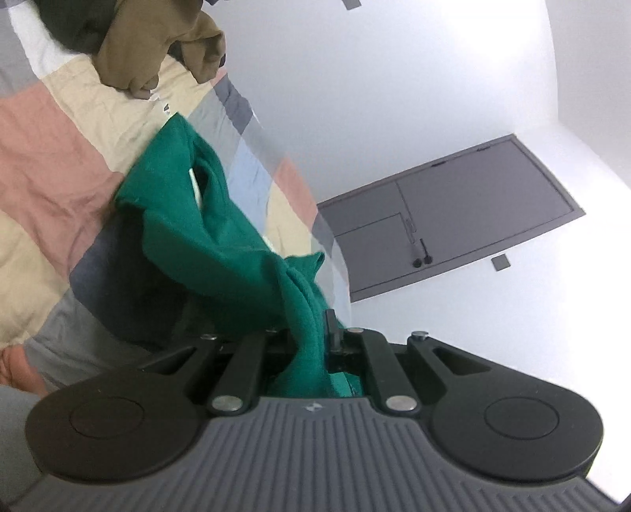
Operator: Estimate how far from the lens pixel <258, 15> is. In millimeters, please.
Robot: Its depth is about 1185 mm.
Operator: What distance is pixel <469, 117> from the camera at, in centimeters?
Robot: 175.6 cm, roughly.
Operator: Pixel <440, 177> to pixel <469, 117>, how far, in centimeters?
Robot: roughly 52.3 cm
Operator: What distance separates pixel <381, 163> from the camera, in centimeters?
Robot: Depth: 209.7 cm.
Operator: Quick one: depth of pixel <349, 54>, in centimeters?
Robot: The depth is 141.7 cm.
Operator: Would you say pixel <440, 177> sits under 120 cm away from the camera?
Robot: No
